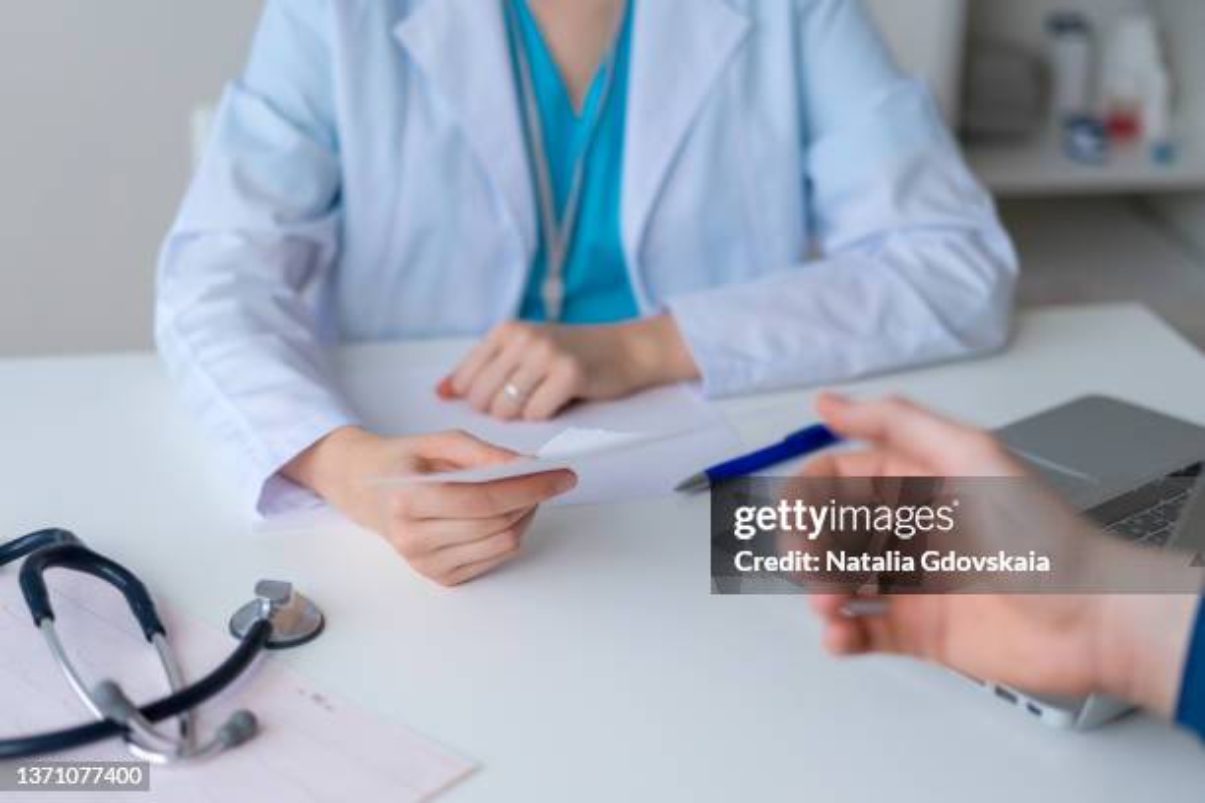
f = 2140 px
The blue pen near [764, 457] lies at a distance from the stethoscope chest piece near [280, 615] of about 0.32 meters.
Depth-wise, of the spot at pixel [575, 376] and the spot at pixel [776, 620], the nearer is the spot at pixel [776, 620].
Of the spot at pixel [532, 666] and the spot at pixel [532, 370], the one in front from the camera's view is the spot at pixel [532, 666].
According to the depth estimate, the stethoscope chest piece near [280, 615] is 1.12 meters from the camera.
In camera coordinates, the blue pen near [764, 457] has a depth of 1.28 meters.
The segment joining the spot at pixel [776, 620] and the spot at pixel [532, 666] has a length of 0.13 meters.
